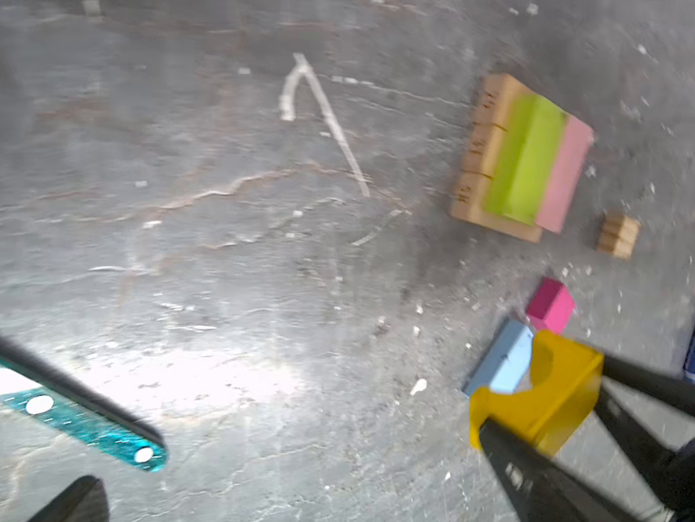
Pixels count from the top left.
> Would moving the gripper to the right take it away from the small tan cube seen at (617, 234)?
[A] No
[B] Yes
[A] No
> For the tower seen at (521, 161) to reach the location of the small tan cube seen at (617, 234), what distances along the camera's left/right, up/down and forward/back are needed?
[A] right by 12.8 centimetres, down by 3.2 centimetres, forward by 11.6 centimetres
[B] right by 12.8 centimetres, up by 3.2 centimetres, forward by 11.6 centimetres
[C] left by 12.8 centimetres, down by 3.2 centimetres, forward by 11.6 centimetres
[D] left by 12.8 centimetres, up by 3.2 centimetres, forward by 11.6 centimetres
[A] right by 12.8 centimetres, down by 3.2 centimetres, forward by 11.6 centimetres
